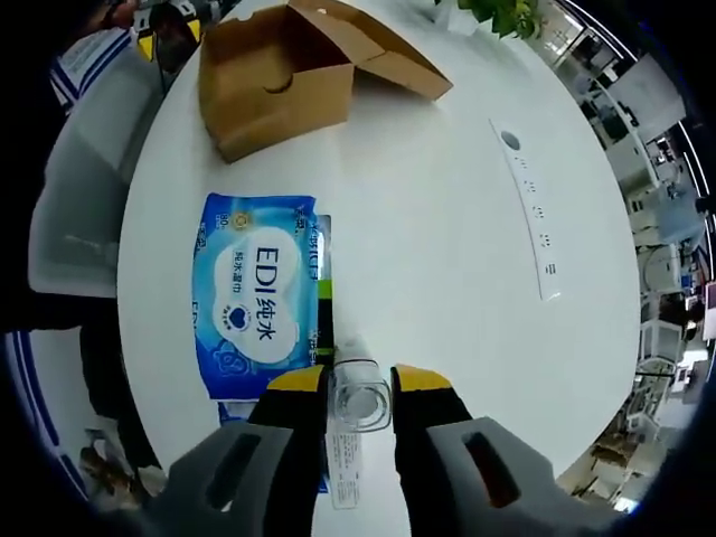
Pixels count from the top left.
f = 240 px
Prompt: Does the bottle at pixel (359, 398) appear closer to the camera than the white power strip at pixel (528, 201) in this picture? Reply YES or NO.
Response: YES.

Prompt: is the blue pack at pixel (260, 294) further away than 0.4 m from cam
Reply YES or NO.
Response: NO.

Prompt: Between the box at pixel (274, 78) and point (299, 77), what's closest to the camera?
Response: Point (299, 77).

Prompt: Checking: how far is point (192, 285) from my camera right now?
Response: 0.169 m.

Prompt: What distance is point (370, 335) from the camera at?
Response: 0.218 m.

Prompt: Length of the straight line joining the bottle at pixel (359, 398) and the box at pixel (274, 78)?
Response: 0.394 m.

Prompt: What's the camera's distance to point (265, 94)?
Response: 0.161 m.

